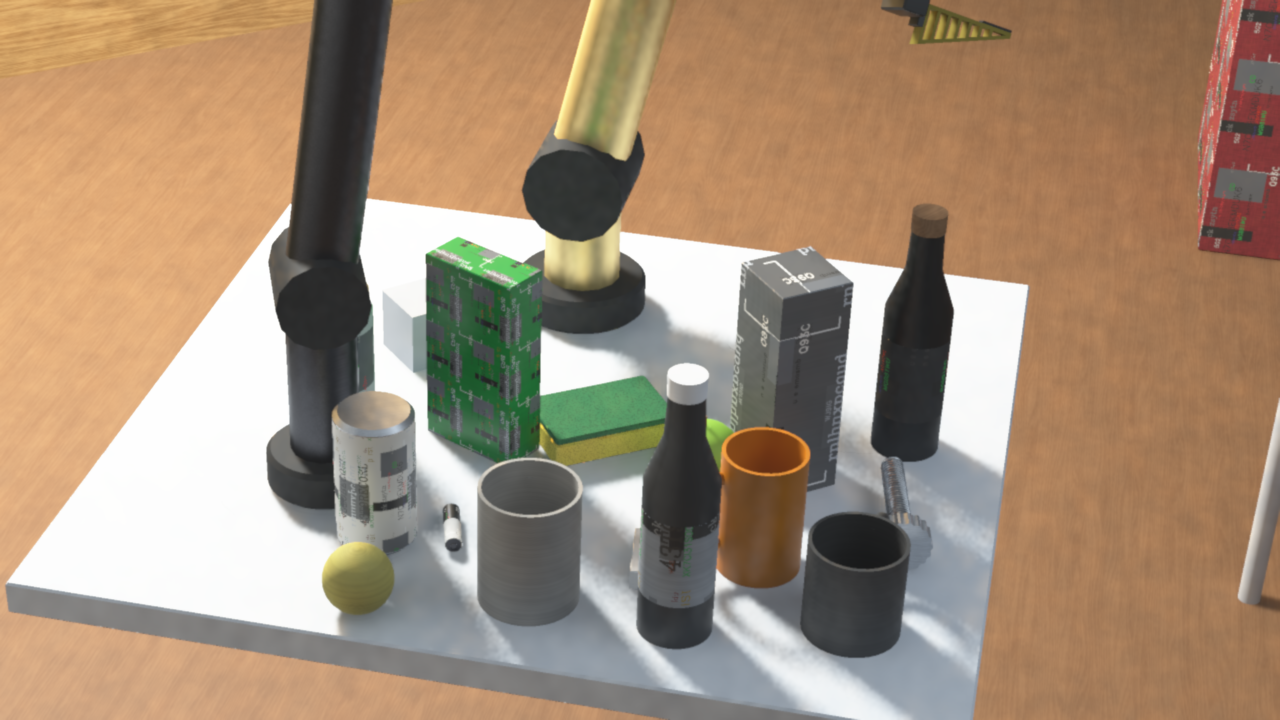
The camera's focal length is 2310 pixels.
Q: Distance of the ball seen at (358, 578) from the lens? Roughly is fine. Don't use digits.
A: six feet
Q: For my depth test, please say which of the surface at (127, 270) and the box seen at (483, 350) is the farther object.
A: the surface at (127, 270)
Q: How far from the camera would you say the bottle seen at (915, 346) is? Roughly is fine. Don't use digits.
A: six feet
Q: How far back from the lens is the sponge seen at (601, 420)? Roughly is fine. Don't use digits.
A: seven feet
Q: Could you estimate how far the surface at (553, 516) is from the camera? Roughly is fine. Don't use digits.
A: six feet
